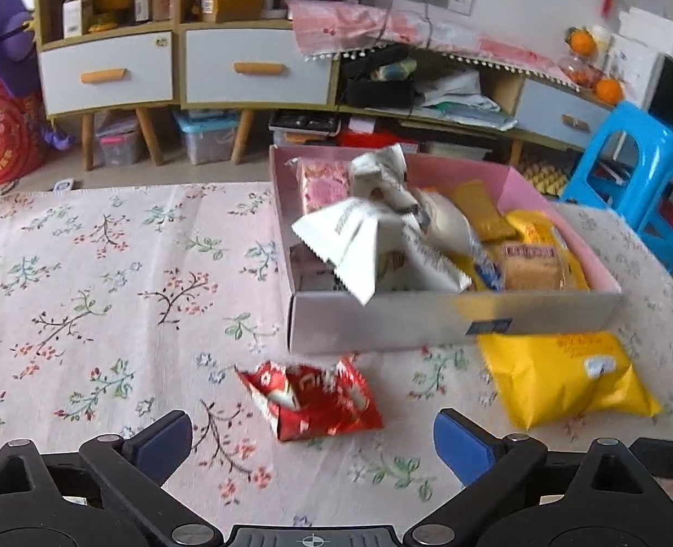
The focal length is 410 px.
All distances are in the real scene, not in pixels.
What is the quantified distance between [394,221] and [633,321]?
10.88 inches

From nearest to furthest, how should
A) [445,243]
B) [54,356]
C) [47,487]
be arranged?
[47,487] → [54,356] → [445,243]

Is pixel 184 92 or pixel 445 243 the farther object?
pixel 184 92

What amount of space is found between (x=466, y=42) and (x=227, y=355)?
42.54 inches

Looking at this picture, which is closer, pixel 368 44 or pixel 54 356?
pixel 54 356

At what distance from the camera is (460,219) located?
0.279m

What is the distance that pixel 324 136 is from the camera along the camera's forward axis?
1.056 m

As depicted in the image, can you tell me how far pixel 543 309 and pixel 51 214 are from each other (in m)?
0.409

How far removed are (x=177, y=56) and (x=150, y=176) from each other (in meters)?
0.335

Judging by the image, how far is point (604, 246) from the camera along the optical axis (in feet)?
1.340

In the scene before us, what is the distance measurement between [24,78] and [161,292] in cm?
106.3

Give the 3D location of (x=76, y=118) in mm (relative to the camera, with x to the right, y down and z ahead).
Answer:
(-721, -460, 930)

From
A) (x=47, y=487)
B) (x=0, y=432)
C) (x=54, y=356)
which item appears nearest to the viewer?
(x=47, y=487)

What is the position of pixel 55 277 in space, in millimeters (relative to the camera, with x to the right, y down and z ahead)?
(-210, -2, 255)

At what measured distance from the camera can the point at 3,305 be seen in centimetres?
22.7

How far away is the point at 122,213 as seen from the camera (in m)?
0.322

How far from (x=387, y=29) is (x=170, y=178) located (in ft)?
2.239

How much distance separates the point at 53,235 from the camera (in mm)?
291

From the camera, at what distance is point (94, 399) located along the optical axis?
0.622ft

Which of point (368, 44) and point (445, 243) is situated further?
point (368, 44)

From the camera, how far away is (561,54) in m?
1.172

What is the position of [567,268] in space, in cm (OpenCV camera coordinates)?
(15.7, -0.7, 24.8)

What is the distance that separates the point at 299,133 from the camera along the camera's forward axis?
3.467ft
